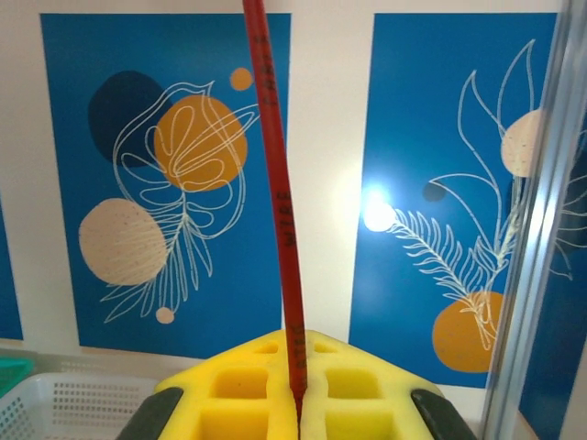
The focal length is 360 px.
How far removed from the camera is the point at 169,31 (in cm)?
56.8

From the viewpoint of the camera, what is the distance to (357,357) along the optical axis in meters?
0.076

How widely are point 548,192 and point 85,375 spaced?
84.8 cm

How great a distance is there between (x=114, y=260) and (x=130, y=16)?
0.422 m

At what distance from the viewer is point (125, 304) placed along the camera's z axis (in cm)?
69.6

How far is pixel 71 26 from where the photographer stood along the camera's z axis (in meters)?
0.583

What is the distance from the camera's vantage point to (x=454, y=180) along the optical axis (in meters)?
0.568

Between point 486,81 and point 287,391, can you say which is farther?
point 486,81

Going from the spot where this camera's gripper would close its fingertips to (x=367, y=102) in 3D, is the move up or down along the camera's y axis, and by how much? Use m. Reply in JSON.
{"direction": "up", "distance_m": 0.216}

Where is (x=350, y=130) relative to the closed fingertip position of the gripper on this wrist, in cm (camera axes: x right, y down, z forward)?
(9.2, -17.5, 47.6)

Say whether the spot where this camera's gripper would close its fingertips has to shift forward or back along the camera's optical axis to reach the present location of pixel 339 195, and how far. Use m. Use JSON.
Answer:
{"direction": "forward", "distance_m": 0.502}

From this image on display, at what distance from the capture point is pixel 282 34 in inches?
21.62

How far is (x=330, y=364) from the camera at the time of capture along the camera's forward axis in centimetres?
7.3

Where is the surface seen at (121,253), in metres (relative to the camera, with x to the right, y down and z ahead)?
(-0.317, 0.062, 0.669)

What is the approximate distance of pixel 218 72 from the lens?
0.574 metres

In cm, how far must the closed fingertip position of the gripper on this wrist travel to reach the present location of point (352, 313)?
57.5

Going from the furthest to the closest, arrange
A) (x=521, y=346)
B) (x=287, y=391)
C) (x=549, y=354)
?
1. (x=521, y=346)
2. (x=549, y=354)
3. (x=287, y=391)

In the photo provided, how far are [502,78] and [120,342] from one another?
0.818 metres

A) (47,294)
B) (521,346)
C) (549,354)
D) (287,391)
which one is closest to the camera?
(287,391)

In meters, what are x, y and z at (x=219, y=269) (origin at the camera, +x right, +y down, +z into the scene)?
(-0.130, 0.091, 0.654)

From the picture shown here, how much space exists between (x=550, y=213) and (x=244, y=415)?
0.614 meters

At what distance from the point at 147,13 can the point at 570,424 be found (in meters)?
0.856

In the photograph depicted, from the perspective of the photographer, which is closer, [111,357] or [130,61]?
[130,61]

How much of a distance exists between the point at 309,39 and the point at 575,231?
18.48 inches

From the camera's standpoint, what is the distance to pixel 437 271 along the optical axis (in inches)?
23.85

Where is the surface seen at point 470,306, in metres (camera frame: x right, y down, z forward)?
(0.306, 0.148, 0.613)

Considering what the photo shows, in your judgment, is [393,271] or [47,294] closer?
[393,271]
